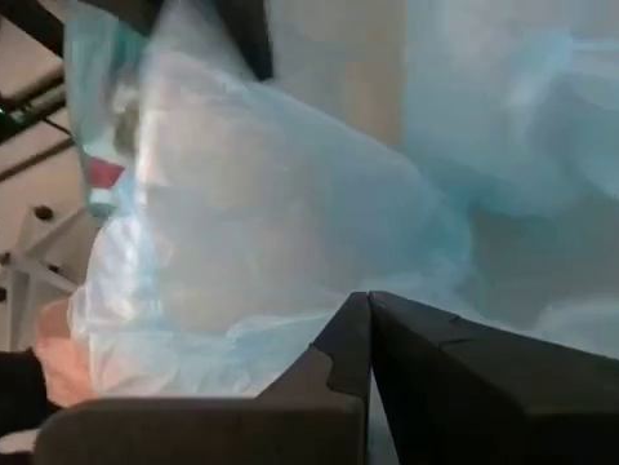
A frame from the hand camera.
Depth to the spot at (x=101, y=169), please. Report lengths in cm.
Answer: Around 51.5 cm
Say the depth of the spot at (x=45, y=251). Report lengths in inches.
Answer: Around 66.2 in
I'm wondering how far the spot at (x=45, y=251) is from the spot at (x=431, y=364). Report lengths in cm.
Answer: Around 193.2 cm
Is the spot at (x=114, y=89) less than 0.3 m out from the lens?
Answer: No
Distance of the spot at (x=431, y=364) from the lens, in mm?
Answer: Around 68 mm
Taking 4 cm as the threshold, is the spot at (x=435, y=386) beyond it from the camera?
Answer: Yes
